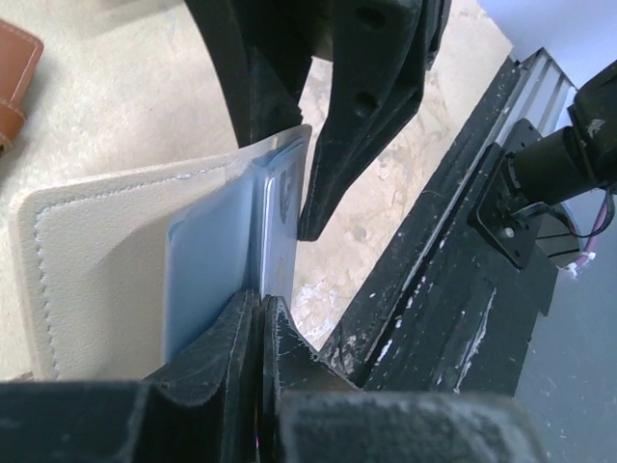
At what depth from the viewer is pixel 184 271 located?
0.106 meters

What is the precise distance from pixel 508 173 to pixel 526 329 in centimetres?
15.0

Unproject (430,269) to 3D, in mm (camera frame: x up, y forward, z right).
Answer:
(-30, 328, 94)

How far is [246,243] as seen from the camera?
0.135 metres

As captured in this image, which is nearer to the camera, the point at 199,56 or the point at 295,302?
the point at 295,302

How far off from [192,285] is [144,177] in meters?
0.031

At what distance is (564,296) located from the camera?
16.07 inches

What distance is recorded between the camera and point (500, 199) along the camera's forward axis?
1.317ft

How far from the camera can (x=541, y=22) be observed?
59.5 cm

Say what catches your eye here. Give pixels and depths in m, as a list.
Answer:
- card holder [91, 252]: 0.093 m

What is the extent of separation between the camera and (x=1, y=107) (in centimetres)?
18.4

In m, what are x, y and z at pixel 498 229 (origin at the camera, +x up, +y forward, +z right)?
(0.002, 0.384, 0.172)

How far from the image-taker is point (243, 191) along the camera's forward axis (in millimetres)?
127

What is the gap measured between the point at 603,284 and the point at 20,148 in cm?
53.5

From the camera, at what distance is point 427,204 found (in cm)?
36.1

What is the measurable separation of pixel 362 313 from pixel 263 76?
185 millimetres

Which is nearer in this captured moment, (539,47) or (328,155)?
(328,155)

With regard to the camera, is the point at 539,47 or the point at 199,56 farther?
the point at 539,47
